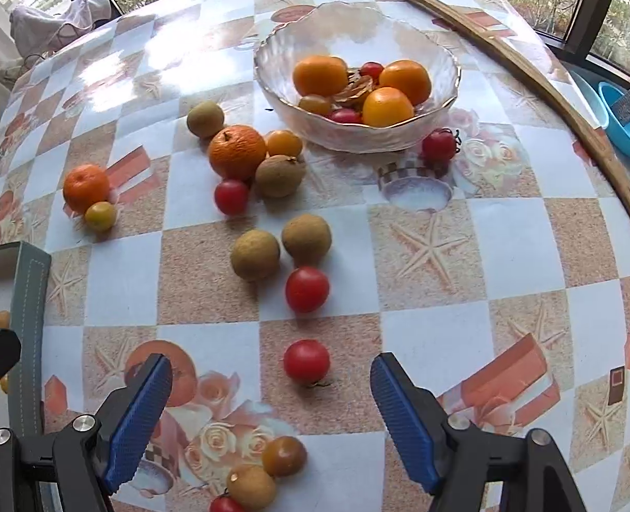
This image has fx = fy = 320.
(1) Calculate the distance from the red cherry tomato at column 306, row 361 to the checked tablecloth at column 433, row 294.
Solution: Around 7.9 centimetres, point to point.
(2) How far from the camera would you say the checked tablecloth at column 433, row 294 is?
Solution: Close to 16.7 centimetres.
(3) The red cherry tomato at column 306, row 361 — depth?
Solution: About 14.4 centimetres.
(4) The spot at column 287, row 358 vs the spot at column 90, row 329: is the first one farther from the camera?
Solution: no
